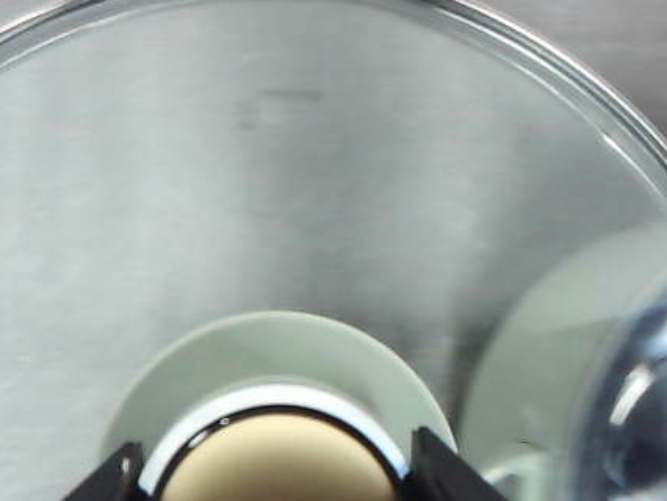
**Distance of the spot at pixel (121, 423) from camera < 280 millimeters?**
yes

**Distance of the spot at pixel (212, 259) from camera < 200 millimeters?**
no

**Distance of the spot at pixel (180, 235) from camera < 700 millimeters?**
yes

